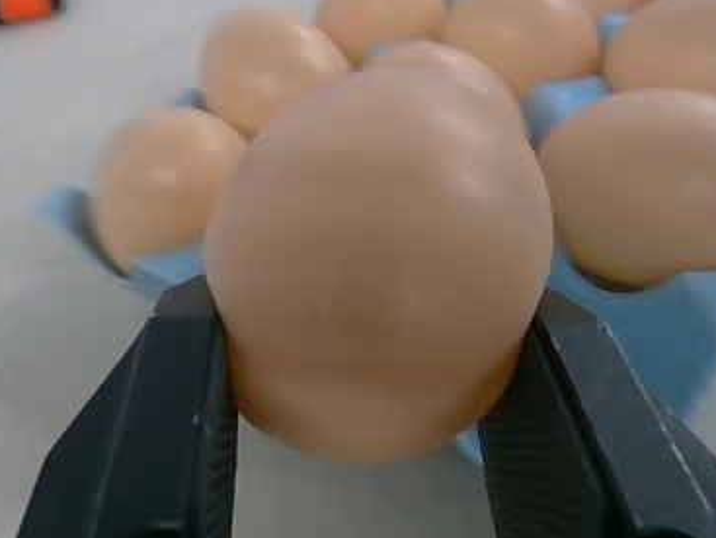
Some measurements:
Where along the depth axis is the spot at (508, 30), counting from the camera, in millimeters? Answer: 207 mm
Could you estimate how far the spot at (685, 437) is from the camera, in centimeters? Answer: 6.9 cm
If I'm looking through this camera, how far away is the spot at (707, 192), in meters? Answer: 0.147 m
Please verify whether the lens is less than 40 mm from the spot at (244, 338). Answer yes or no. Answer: no
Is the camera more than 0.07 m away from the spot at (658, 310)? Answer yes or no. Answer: yes
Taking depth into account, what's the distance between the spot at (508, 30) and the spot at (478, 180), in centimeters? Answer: 14.3 cm
